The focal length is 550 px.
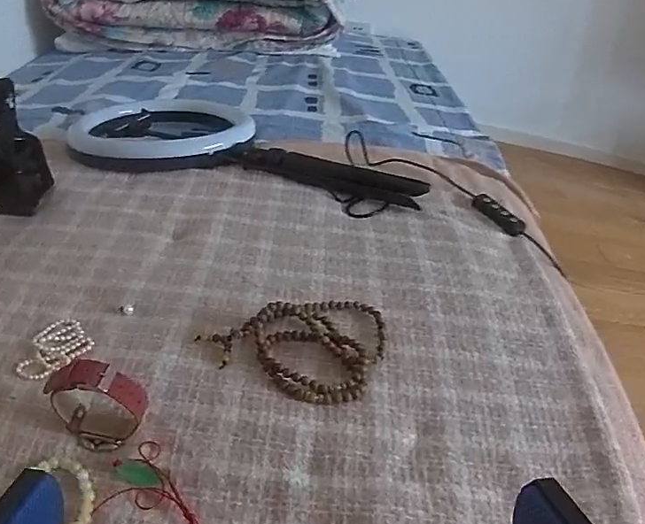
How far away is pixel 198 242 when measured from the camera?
494 mm

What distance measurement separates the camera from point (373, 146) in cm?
73.0

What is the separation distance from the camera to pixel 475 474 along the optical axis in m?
0.314

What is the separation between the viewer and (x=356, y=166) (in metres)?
0.669

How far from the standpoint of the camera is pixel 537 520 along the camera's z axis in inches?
3.67

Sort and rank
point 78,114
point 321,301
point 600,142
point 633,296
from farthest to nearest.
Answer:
point 600,142
point 633,296
point 78,114
point 321,301

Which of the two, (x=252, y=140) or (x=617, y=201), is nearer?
(x=252, y=140)

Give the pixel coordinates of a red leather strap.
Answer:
(101, 399)

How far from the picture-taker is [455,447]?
330mm

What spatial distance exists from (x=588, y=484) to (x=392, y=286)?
0.233m

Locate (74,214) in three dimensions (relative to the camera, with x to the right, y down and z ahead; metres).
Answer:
(-0.252, -0.053, 0.519)

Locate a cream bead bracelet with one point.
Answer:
(86, 490)

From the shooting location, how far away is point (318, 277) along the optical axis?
1.539ft

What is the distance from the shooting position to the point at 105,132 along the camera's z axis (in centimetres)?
69.6

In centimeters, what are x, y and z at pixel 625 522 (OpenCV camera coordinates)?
(19.8, 16.0, 28.2)

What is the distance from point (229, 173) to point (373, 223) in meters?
0.181

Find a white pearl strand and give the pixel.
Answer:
(56, 344)

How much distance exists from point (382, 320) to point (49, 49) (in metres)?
1.293

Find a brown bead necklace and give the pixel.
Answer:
(314,351)

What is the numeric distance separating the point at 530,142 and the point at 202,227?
1627 mm

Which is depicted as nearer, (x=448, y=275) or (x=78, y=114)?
(x=448, y=275)
